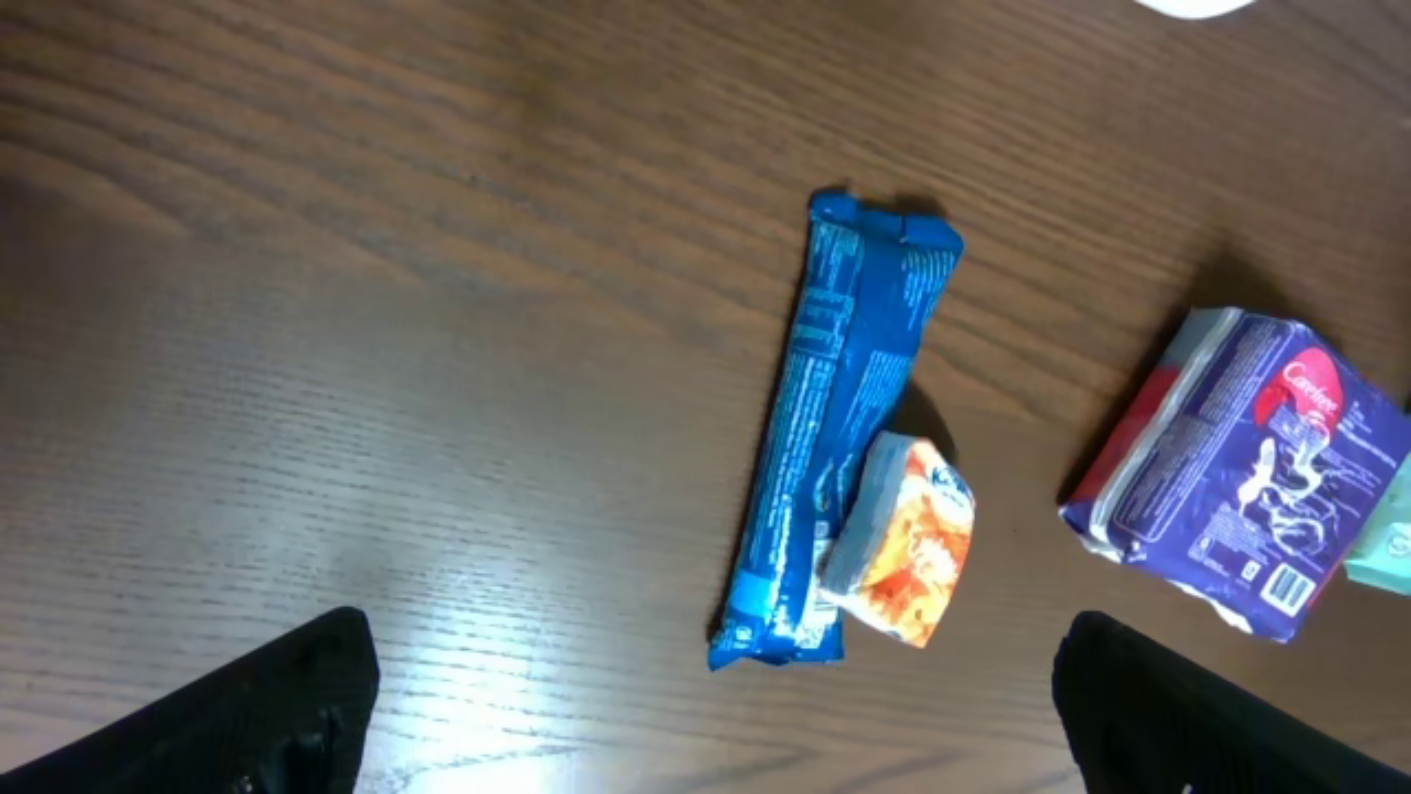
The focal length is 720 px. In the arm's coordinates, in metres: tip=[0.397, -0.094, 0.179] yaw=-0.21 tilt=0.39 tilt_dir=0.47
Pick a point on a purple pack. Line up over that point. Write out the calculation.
Purple pack: at (1237, 481)
Spot straight below the gripper: (555, 387)
Gap right in the picture ≈ 0.278 m
Gap up in the picture ≈ -0.044 m
Picture right, in the arm's axes = (cos(yaw), sin(yaw)) = (cos(-0.21), sin(-0.21)) = (0.978, -0.208)
Picture up, in the arm's axes = (-sin(yaw), cos(yaw)) = (0.208, 0.978)
Move = gap right × picture right + gap up × picture up = 0.278 × (0.978, -0.208) + (-0.044) × (0.208, 0.978) = (0.263, -0.101) m
Goal = tip + move = (0.397, -0.094) + (0.263, -0.101) = (0.660, -0.195) m
Length of the move = √(0.263² + (-0.101)²) = 0.282 m
Lined up to begin with (within 0.02 m)? 0.282 ≥ 0.02, so no
